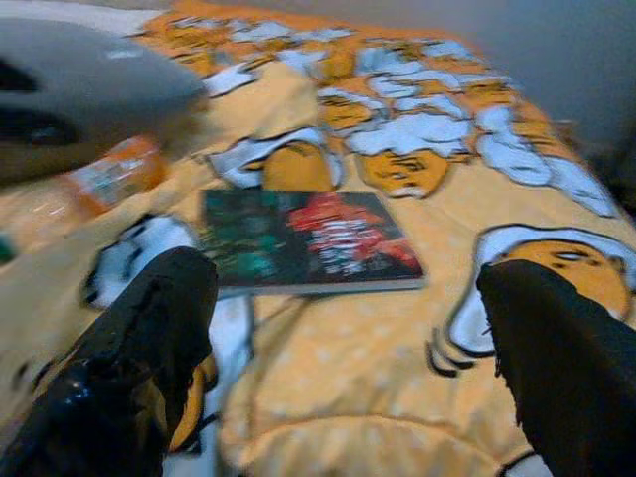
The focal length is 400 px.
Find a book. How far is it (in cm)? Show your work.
Pixel: (303, 238)
Edge pixels: (199, 237), (409, 245)
Size in pixels = sqrt((409 - 199)^2 + (245 - 237)^2) = 210 px
Actual size ≈ 20.1 cm
Distance from the camera = focal length * actual size / size in pixels = 400 * 20.1 / 210 = 38.3 cm
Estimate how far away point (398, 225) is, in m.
0.43
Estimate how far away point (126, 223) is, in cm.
38.0
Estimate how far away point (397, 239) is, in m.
0.40
